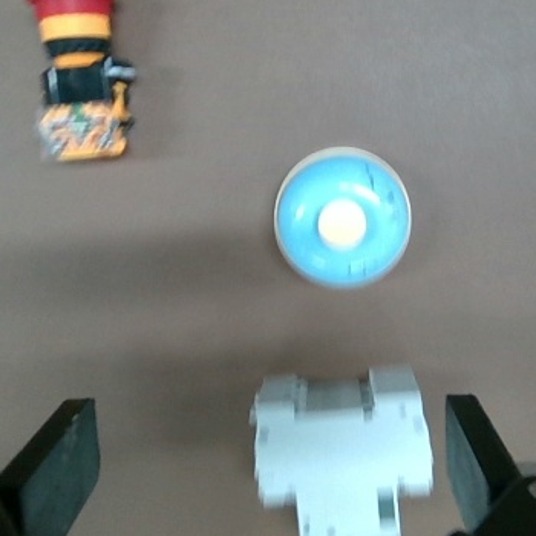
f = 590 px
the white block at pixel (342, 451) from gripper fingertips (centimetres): 11.0
